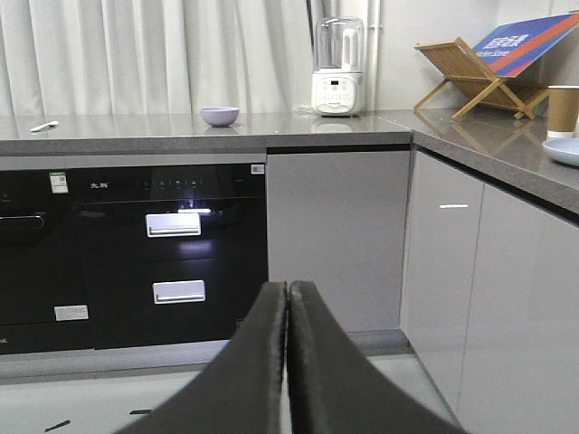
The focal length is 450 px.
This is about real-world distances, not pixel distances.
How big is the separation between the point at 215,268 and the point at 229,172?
332mm

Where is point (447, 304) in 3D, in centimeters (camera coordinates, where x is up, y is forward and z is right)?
(-27.2, 121.6, 42.5)

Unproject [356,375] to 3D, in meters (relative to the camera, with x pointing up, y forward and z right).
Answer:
(-0.029, 0.075, 0.011)

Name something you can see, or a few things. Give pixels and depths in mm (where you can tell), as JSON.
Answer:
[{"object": "pale cabinet door", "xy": [335, 236], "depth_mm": 1483}, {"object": "spoon", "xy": [43, 126]}, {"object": "grey worktop", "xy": [146, 132]}, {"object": "bowl", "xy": [221, 117], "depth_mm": 1462}, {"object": "white blender", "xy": [338, 68], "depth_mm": 1743}, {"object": "wooden rack", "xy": [466, 78], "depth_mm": 1702}]

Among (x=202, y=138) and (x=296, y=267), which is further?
(x=296, y=267)

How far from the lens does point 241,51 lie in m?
1.90

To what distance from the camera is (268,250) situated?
4.857ft

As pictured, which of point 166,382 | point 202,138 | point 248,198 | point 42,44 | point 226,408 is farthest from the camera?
point 42,44

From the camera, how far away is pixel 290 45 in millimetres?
1912

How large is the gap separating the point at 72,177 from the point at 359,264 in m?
0.94

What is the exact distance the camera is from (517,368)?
90.7 centimetres

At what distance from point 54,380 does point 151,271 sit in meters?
0.52

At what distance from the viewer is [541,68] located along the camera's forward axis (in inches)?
65.29

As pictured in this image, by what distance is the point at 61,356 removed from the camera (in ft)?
5.01

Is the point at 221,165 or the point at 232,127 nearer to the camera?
the point at 221,165

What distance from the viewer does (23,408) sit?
141.9 centimetres

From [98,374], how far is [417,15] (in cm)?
184.7

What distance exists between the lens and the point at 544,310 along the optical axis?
81.5 cm
